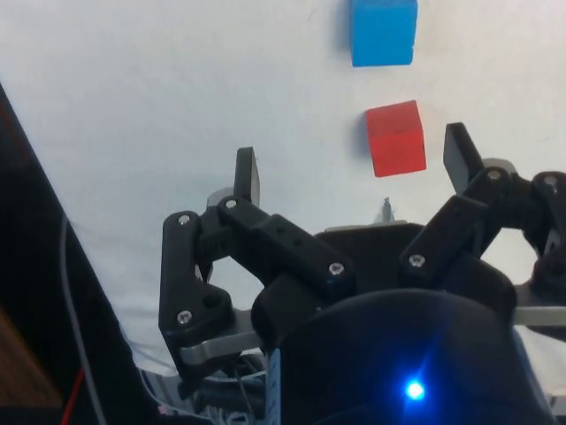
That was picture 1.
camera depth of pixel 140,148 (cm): 57.7
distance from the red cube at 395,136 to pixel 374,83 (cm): 5.9
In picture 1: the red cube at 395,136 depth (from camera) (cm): 49.2
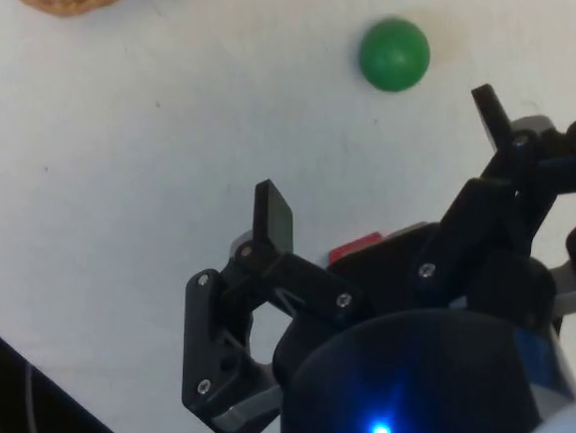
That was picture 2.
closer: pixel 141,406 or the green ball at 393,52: green ball at 393,52
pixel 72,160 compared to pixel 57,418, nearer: pixel 72,160
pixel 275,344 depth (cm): 61.6
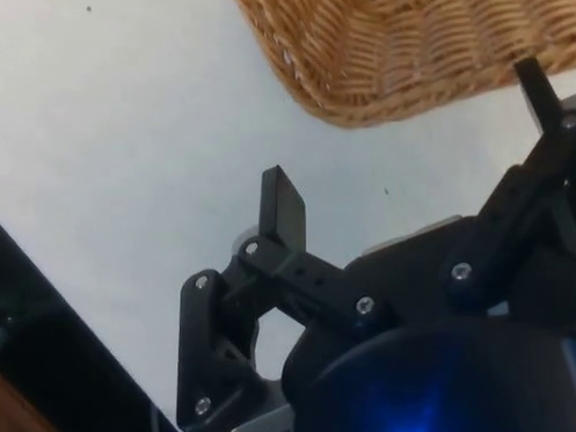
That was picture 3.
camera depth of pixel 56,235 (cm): 53.9
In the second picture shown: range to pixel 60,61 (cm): 41.6
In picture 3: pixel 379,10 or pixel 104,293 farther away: pixel 104,293
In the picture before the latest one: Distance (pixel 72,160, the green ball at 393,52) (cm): 25.8
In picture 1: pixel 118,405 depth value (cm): 106.2
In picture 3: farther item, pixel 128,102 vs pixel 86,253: pixel 86,253
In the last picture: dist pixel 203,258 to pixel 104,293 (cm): 10.3
